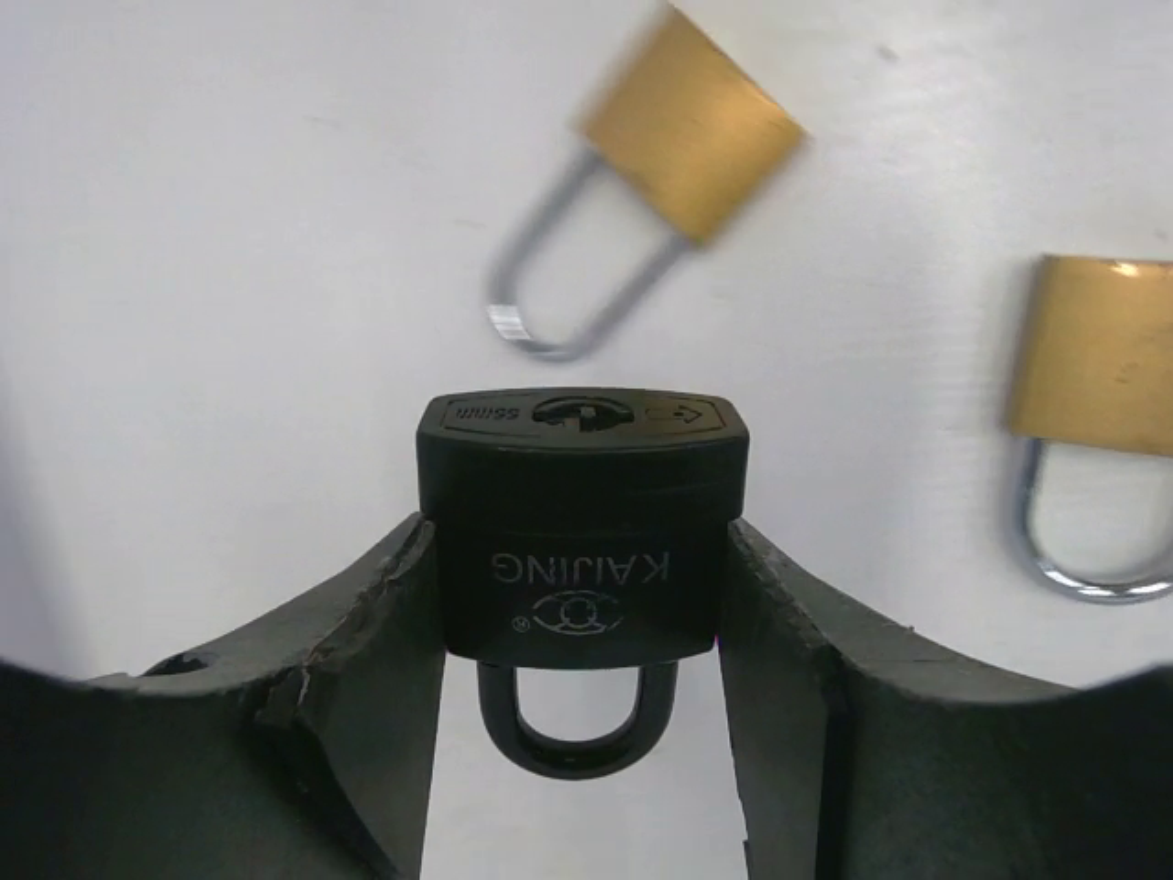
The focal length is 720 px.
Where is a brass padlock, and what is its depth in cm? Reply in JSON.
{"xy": [686, 127], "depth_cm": 21.4}
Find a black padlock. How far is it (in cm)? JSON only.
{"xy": [580, 505], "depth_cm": 11.9}
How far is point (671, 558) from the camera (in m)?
0.13
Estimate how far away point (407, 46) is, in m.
0.25
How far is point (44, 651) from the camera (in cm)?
42.6
